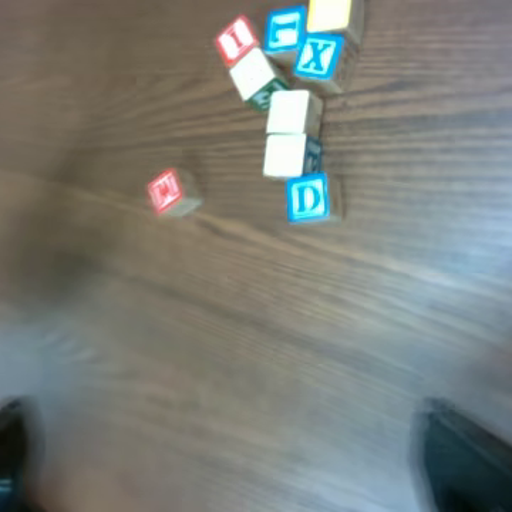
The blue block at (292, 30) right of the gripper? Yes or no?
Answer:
Yes
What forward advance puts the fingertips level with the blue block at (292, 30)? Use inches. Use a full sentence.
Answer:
Looking down the gripper's axis, the fingertips are behind the blue block at (292, 30) by 12 in.
